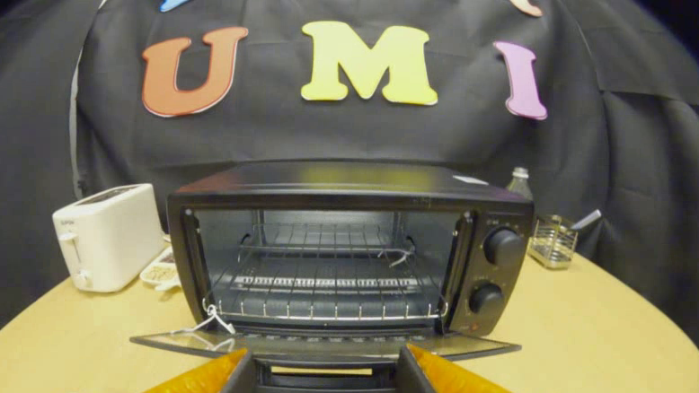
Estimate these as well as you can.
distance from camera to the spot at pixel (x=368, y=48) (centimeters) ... 69
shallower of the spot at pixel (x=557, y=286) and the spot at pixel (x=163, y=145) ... spot at pixel (x=557, y=286)
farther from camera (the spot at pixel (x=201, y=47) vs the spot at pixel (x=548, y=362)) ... spot at pixel (x=201, y=47)
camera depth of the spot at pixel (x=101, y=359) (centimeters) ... 19
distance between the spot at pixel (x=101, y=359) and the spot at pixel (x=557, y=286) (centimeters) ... 69
